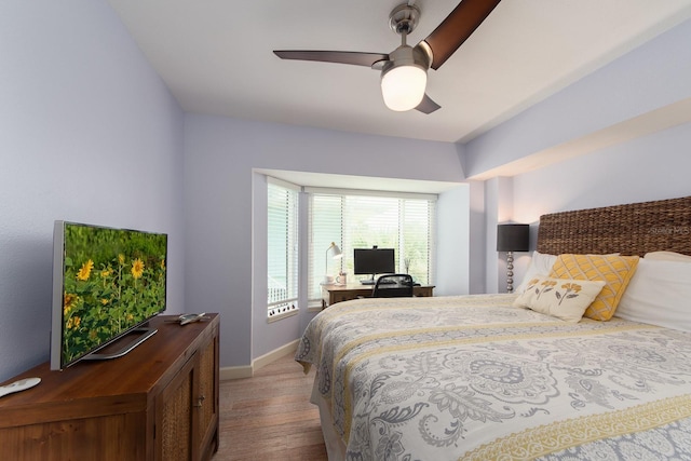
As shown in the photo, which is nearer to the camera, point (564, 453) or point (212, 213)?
point (564, 453)

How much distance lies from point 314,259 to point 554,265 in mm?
2538

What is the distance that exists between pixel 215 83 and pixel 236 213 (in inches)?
44.2

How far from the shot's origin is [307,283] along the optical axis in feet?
11.8

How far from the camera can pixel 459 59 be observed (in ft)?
6.19

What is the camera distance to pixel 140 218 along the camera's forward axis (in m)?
1.82

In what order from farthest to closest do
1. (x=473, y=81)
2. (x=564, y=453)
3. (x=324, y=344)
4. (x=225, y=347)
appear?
1. (x=225, y=347)
2. (x=473, y=81)
3. (x=324, y=344)
4. (x=564, y=453)

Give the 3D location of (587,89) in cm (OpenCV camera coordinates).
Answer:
(176, -103, 204)

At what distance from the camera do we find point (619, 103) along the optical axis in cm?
185

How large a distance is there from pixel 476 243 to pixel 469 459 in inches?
123

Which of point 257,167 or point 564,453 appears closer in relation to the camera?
point 564,453

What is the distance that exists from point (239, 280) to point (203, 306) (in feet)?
1.26

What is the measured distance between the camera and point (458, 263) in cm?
364

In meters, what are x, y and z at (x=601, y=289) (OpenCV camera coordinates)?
(1.54, 0.36, 1.69)

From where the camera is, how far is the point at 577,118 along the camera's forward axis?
212 centimetres

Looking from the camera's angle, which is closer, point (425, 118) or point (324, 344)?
point (324, 344)

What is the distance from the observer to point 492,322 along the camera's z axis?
1.57 metres

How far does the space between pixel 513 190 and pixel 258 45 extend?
2.99 m

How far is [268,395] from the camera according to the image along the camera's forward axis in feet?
7.73

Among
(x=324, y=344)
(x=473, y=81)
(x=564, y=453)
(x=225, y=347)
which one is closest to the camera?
(x=564, y=453)

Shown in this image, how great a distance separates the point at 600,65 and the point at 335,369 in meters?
2.60

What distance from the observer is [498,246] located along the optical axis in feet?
9.77

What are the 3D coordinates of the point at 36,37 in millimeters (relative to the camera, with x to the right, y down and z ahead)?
(-1122, -701, 1019)
